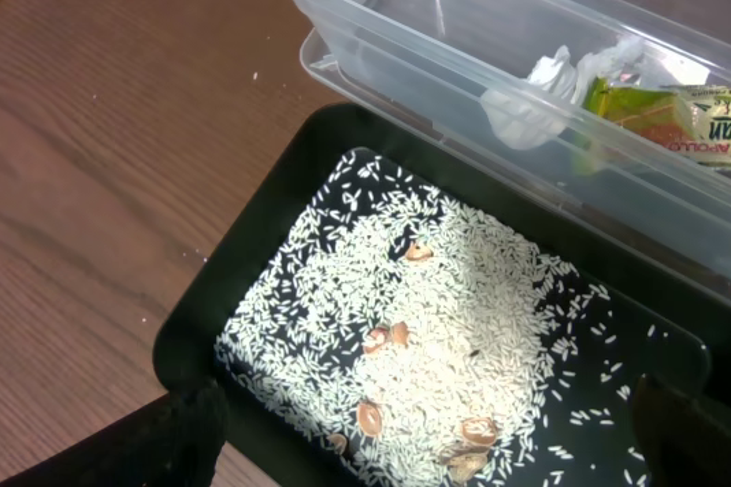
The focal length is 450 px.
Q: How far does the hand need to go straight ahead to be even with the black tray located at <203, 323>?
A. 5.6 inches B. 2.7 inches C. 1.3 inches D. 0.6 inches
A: A
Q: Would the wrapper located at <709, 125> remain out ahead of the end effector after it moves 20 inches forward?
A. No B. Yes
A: A
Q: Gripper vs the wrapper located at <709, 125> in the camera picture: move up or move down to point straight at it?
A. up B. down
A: A
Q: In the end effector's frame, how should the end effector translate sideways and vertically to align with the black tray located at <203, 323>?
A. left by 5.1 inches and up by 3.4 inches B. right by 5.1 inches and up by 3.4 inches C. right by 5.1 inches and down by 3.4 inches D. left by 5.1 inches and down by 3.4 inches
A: D
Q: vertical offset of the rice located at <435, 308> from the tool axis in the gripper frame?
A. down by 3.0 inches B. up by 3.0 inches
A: A
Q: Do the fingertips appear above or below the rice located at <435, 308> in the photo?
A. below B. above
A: A
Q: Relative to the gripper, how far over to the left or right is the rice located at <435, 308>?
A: Right by 0.3 inches
